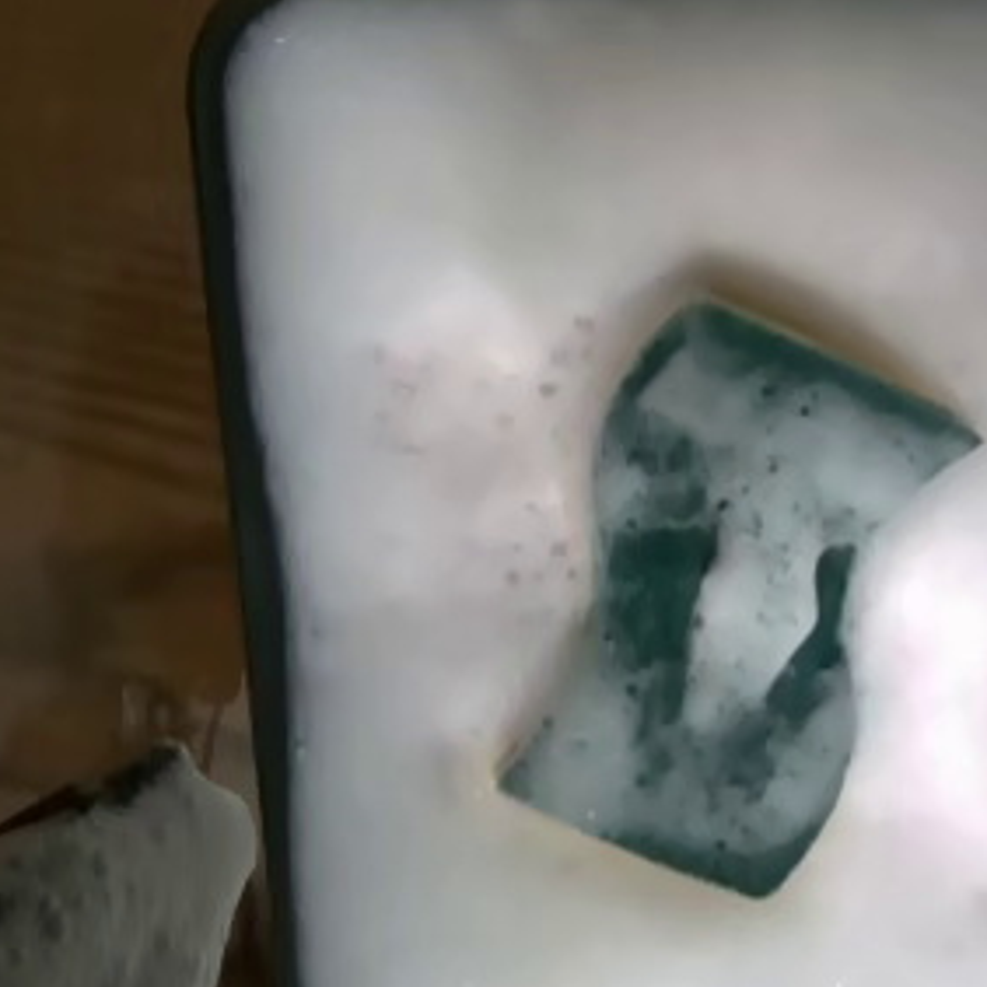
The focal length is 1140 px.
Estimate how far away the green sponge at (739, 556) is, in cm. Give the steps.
Physical size ~ 11.5 cm
Edge pixels: (626, 846), (821, 351)
Size in the image = sqrt((821 - 626)**2 + (846 - 351)**2) = 532 px
Depth = focal length * physical size / size in the image = 1140 * 11.5 / 532 = 24.6 cm
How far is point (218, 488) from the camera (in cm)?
26.1
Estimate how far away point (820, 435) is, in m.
0.23
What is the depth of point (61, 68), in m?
0.25
